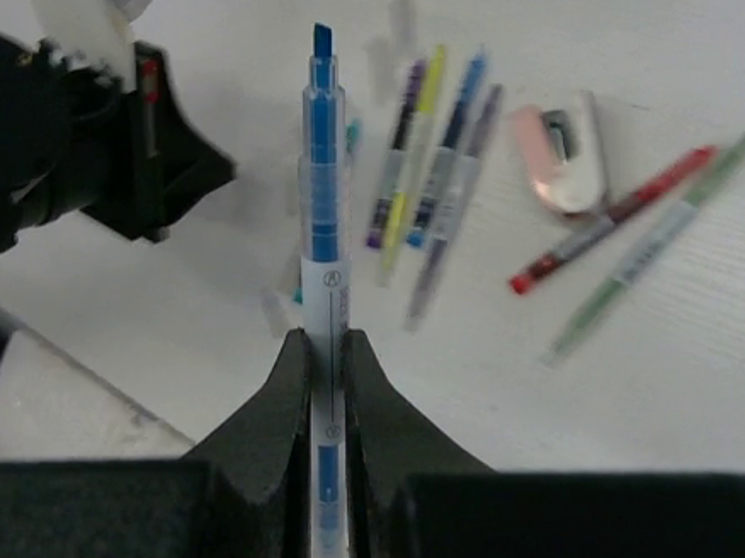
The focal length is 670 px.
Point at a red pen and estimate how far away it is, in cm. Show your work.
Location: (693, 160)
Endpoints: (514, 289), (714, 146)
Span in pixels = √((714 - 514)² + (289 - 146)²) = 246 px
True span ≈ 11.6 cm
Distance = focal length × true span / span in pixels = 670 × 11.6 / 246 = 31.6 cm
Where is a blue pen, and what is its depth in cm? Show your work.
Location: (444, 160)
Endpoints: (413, 246), (483, 52)
Span in pixels = √((483 - 413)² + (246 - 52)²) = 206 px
True span ≈ 11.7 cm
Distance = focal length × true span / span in pixels = 670 × 11.7 / 206 = 38.1 cm
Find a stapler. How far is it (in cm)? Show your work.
Location: (557, 140)
Endpoints: (525, 167), (601, 148)
Span in pixels = √((601 - 525)² + (167 - 148)²) = 78 px
True span ≈ 3.6 cm
Distance = focal length × true span / span in pixels = 670 × 3.6 / 78 = 30.9 cm
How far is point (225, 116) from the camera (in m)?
0.459
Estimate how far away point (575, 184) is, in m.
0.319
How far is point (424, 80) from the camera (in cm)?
39.3
